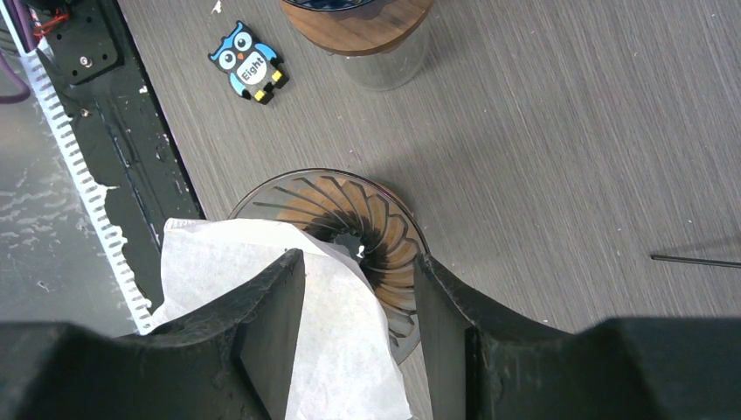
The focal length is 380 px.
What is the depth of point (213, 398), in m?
0.061
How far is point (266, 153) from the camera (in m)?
0.386
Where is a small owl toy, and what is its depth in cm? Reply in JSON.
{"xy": [245, 59], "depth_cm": 36.0}
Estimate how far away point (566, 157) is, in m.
0.344
